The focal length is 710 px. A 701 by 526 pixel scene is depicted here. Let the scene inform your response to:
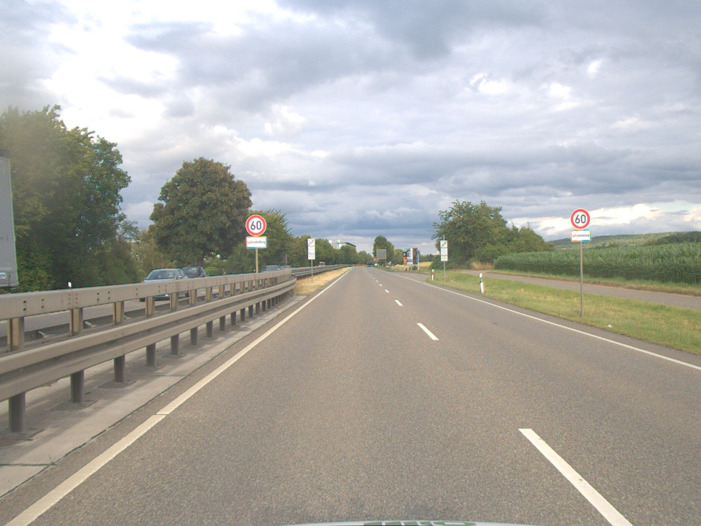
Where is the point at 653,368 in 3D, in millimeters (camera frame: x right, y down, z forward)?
(4443, 1477, 10214)

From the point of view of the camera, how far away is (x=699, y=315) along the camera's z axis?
65.4ft

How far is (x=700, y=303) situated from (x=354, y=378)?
1977cm

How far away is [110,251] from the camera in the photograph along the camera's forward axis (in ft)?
183

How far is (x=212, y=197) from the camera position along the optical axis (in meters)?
80.5

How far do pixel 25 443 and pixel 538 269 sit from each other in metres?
56.7

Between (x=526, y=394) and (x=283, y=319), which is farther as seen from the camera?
(x=283, y=319)

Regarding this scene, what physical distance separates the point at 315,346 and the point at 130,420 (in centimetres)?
630

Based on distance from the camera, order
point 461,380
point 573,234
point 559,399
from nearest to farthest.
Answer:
point 559,399 → point 461,380 → point 573,234

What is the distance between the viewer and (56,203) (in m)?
40.4

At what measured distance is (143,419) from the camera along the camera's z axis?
692 cm

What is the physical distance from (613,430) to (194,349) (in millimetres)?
7990

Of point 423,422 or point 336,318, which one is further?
point 336,318

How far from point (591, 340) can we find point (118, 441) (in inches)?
408

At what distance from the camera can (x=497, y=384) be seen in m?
8.98

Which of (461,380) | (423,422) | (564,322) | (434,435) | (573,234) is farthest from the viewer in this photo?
(573,234)

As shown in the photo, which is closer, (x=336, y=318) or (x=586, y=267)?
(x=336, y=318)

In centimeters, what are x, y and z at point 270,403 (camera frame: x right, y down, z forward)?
(-87, 146, 778)

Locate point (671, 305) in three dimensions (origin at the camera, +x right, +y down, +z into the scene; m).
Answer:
(10.77, 1.36, 23.29)

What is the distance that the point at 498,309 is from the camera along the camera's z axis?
23.3m

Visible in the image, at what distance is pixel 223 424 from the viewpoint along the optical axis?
675 centimetres

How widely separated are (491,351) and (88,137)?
117 feet

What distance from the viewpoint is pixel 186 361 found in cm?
1110
